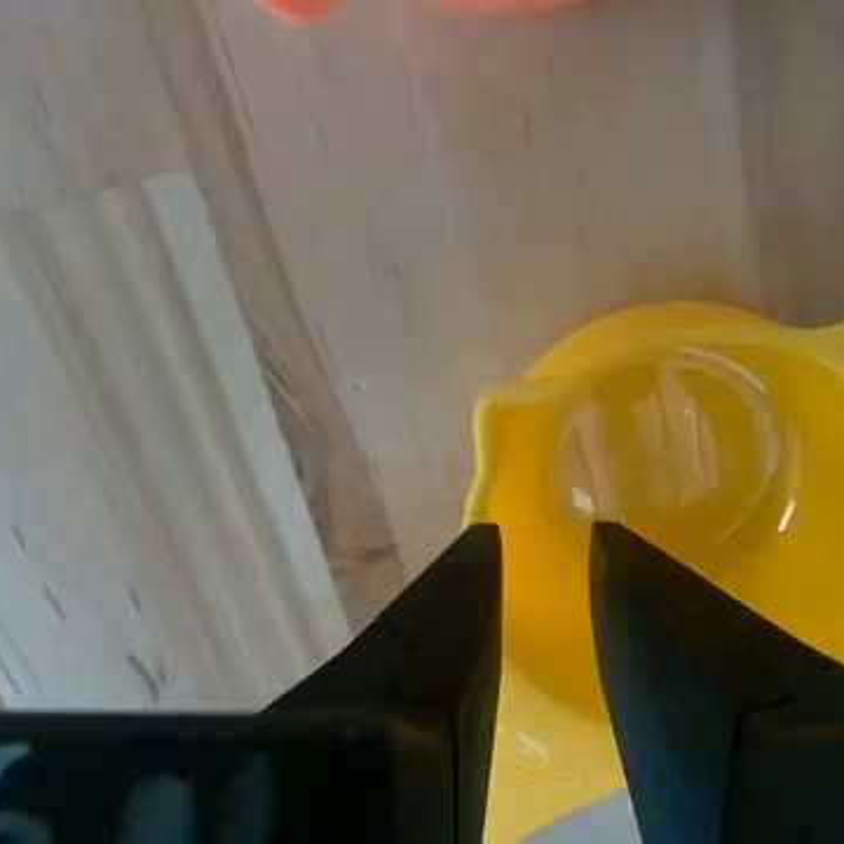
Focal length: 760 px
Relative to where the gripper currently aims, the yellow cup seen at (x=709, y=425) lies 0.03 m right and 0.01 m up.
Measured along the approach axis, the fingertips are short of the yellow cup seen at (x=709, y=425) by 0.03 m.
